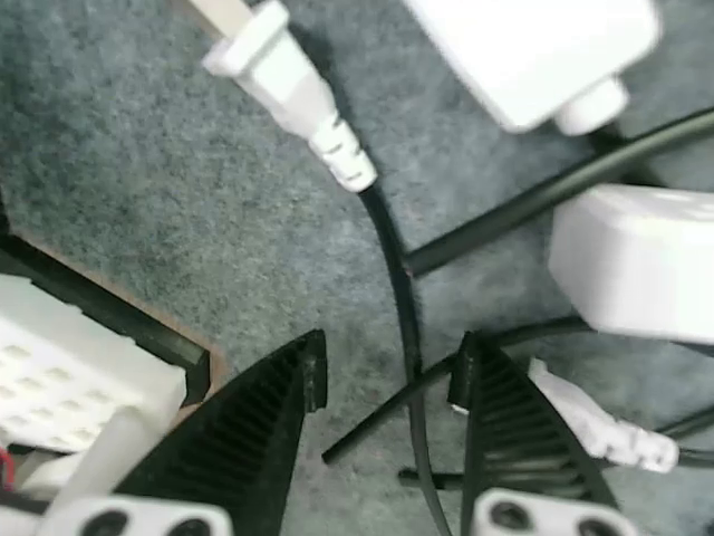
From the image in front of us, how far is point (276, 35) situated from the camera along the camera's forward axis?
0.09 m

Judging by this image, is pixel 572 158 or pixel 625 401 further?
pixel 625 401

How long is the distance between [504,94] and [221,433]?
7.8 cm

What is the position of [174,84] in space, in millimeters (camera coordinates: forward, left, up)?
(107, 41, 39)

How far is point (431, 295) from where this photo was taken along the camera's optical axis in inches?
5.03

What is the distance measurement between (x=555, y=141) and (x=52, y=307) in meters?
0.12

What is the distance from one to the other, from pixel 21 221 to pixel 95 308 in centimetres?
2.7

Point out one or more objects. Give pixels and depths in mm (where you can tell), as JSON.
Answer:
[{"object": "white plug", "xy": [280, 73], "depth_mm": 92}, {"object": "black cord", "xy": [404, 324]}]

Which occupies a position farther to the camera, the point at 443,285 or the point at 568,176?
the point at 443,285

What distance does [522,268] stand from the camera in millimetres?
123

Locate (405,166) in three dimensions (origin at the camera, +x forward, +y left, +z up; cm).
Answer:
(11.3, -0.8, 2.3)

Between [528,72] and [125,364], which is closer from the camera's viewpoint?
[528,72]

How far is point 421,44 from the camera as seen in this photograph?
0.333 ft

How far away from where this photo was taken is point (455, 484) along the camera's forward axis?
156 mm

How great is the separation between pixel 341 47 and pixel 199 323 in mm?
79

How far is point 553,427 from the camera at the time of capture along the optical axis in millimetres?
92

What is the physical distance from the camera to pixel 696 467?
148 mm

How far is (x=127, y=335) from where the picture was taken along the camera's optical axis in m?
0.13
